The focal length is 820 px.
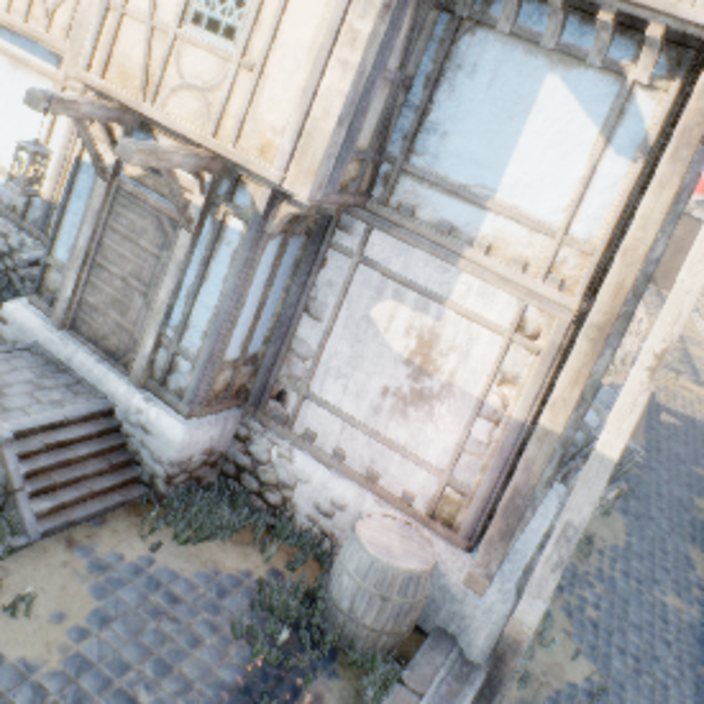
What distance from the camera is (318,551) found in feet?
33.0

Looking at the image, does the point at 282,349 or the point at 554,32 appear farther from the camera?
the point at 282,349

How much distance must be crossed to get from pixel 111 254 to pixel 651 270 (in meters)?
6.87

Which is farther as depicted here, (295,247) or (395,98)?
(295,247)

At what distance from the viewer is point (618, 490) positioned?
1446 cm

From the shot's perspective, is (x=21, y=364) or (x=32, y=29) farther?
(x=32, y=29)

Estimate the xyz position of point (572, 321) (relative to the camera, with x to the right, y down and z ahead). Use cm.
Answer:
(230, -36, 852)

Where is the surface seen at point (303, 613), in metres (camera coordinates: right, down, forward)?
(-0.49, 2.61, 9.01)

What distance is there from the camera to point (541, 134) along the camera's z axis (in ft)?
27.4

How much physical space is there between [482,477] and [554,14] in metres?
5.00

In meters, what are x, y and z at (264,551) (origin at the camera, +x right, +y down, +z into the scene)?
(-0.98, 2.17, 9.77)

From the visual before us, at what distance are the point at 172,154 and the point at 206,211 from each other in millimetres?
1090

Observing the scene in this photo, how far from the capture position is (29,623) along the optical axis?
7.71 meters

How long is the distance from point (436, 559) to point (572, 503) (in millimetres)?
1515

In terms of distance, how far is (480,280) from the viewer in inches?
351

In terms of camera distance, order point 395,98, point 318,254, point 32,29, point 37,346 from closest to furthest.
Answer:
1. point 395,98
2. point 318,254
3. point 37,346
4. point 32,29

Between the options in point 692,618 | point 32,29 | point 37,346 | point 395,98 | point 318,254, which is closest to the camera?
point 395,98

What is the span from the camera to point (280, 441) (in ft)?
33.5

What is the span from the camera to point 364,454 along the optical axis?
9913 millimetres

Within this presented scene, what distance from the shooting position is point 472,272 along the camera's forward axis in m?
8.89

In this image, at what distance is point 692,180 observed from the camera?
1010cm

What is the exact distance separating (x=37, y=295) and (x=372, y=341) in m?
4.58

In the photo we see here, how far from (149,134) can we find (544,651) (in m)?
10.2
